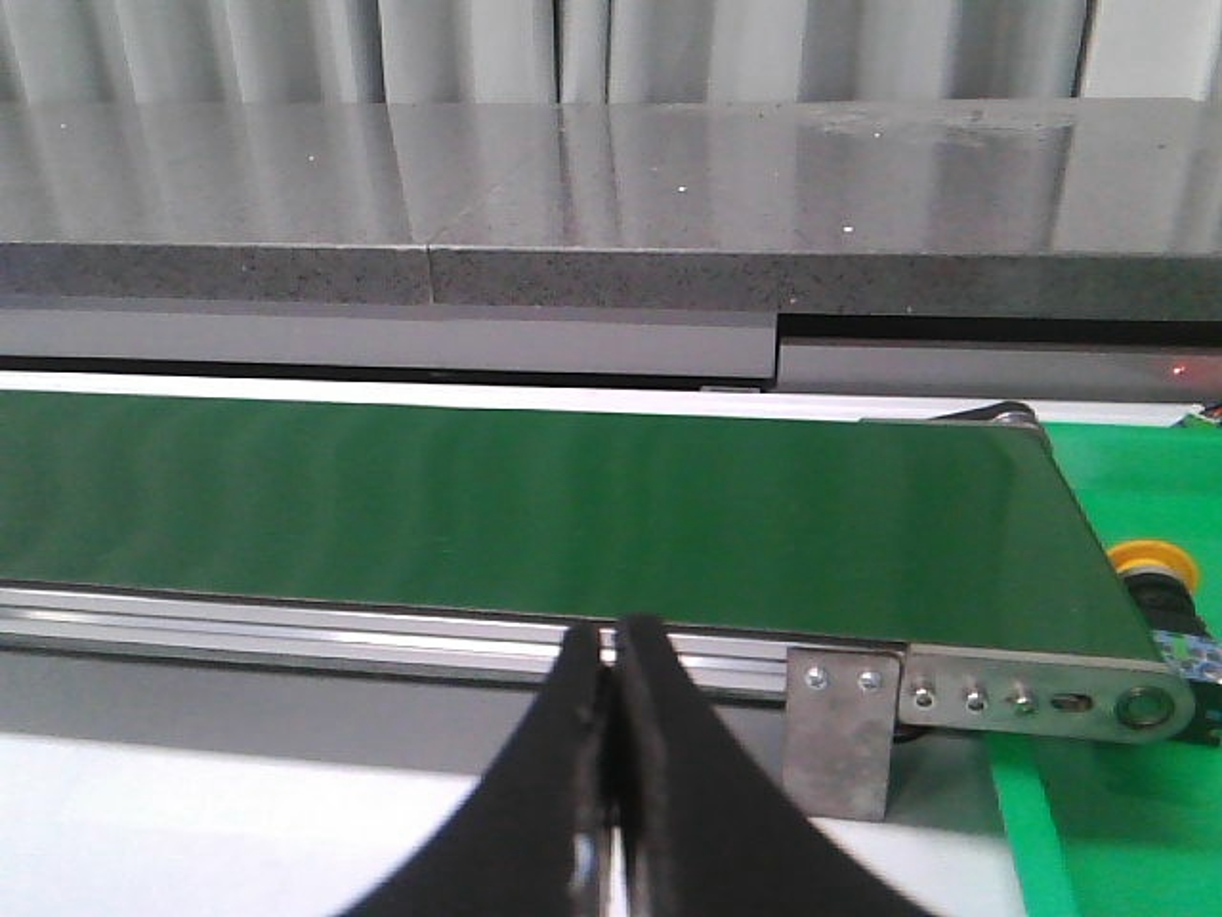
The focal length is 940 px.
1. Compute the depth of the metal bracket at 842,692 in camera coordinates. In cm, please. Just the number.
29.2
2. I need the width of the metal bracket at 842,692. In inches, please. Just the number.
1.3
